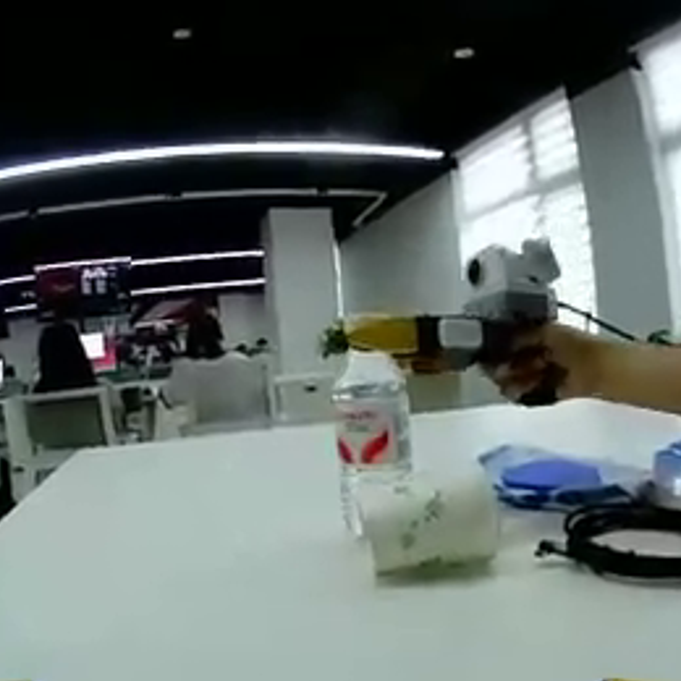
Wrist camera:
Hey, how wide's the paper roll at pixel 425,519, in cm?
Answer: 6.1 cm.
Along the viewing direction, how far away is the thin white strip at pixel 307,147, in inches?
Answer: 177.4 in.
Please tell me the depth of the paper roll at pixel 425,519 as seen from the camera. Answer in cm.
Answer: 34.0 cm.
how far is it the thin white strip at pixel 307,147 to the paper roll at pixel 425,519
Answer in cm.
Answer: 488.0 cm.
